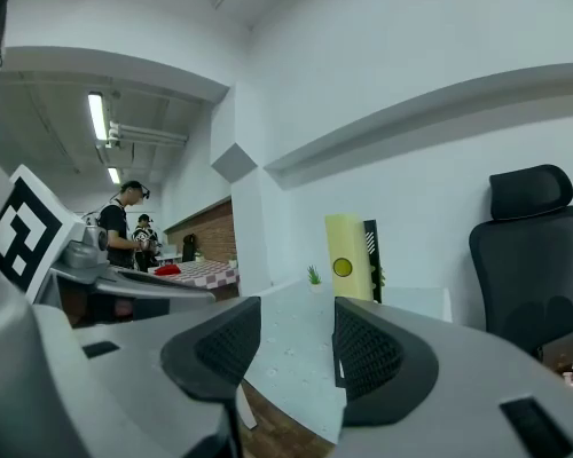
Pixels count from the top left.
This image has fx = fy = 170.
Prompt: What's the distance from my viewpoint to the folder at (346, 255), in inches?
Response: Estimated at 9.9 in.

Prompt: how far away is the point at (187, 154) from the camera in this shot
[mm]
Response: 2552 mm from the camera.

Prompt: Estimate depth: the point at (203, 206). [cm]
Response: 202.6 cm from the camera.

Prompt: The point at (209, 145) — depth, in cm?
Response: 184.6 cm or so.

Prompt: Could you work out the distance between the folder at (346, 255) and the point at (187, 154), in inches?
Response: Straight line: 125.0 in.

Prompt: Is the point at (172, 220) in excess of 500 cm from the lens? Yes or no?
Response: No

